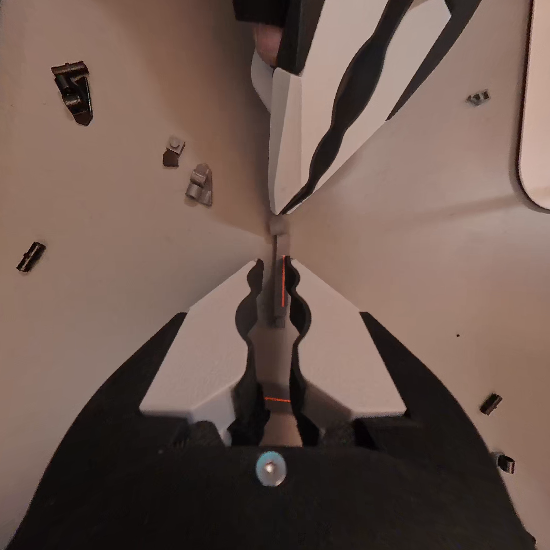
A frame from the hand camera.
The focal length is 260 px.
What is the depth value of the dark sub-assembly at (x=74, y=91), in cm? 14.1 cm.
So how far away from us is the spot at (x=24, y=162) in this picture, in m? 0.140 m.
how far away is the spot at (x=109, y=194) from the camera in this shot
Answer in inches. 5.8 in.
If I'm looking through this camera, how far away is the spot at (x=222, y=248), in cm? 15.6 cm.
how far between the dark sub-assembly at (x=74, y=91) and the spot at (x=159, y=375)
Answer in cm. 15.9 cm.
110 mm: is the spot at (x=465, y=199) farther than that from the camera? Yes.
